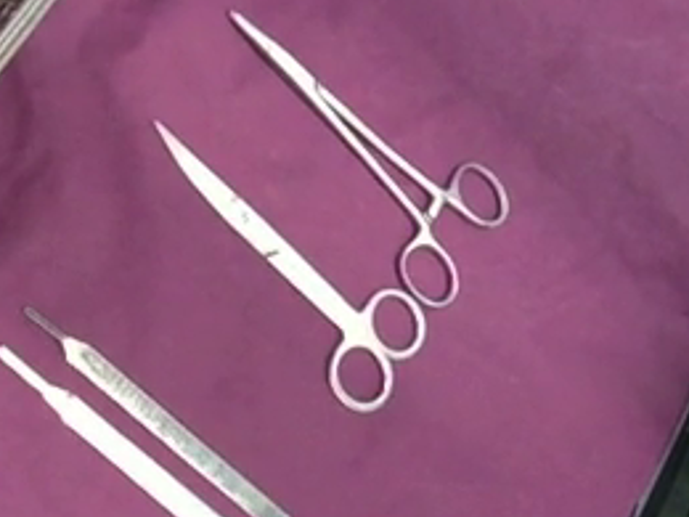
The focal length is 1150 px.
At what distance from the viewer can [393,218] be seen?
1.556 feet

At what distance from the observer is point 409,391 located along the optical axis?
1.509 feet

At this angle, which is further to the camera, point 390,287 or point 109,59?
point 390,287

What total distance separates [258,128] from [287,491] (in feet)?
0.45

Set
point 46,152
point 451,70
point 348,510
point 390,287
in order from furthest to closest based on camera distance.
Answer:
point 451,70 → point 390,287 → point 348,510 → point 46,152

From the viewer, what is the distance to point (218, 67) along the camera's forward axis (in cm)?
44.0

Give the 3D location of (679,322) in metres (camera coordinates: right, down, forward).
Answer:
(0.140, 0.030, 0.550)

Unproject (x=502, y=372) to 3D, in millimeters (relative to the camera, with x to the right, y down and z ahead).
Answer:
(60, 47, 488)

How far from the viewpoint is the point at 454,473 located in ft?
1.52

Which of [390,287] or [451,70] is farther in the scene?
[451,70]

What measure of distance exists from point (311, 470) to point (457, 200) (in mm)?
131

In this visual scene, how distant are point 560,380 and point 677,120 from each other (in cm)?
14.2

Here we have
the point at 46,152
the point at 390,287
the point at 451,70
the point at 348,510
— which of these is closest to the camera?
the point at 46,152

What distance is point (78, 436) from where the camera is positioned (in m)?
0.38

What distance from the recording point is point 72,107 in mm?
401

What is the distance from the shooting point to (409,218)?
18.85 inches

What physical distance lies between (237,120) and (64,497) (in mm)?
157

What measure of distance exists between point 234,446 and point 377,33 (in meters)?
0.18

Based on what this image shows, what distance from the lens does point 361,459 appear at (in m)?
0.44

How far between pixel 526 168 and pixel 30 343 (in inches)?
9.30

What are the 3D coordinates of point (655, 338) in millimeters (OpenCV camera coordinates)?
(129, 36, 540)

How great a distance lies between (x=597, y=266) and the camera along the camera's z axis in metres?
0.53

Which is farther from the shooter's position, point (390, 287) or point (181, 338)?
point (390, 287)
